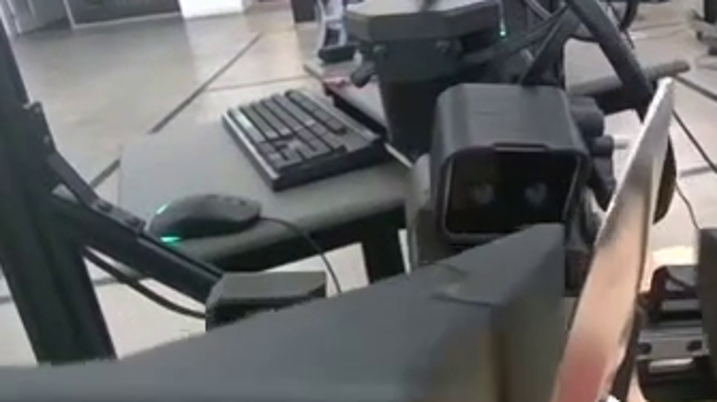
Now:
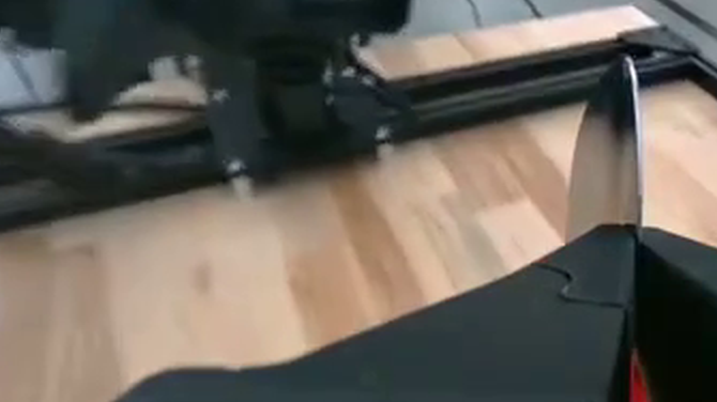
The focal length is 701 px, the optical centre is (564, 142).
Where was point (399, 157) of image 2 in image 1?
hidden
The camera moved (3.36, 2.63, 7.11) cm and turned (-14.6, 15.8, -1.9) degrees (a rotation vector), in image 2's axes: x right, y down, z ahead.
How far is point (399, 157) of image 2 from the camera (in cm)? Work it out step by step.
In image 1: hidden, so can't triangulate
Estimated depth ≈ 55.3 cm
